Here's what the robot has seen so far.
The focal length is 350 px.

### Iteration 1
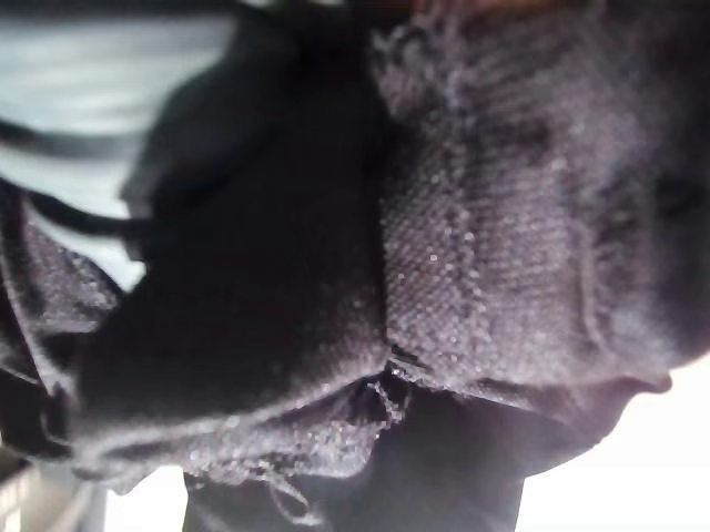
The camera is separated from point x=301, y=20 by 5.1 cm.

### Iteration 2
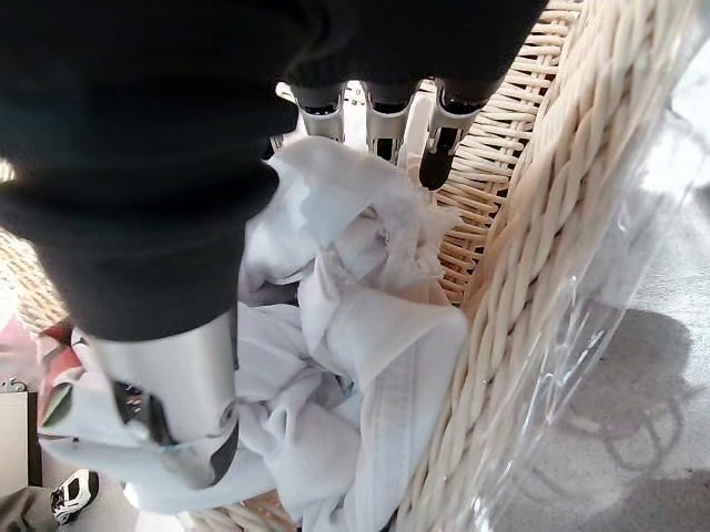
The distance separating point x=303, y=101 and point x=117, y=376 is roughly 9.6 cm.
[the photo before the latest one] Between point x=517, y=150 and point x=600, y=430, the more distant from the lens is point x=600, y=430.
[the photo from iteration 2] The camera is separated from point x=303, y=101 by 11.6 cm.
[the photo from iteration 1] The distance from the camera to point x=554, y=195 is 4.9 cm.
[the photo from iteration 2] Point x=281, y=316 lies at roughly 14.4 cm from the camera.
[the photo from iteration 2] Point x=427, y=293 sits 14.5 cm from the camera.
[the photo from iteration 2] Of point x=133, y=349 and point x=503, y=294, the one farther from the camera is point x=503, y=294.
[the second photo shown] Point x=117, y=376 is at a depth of 7.7 cm.
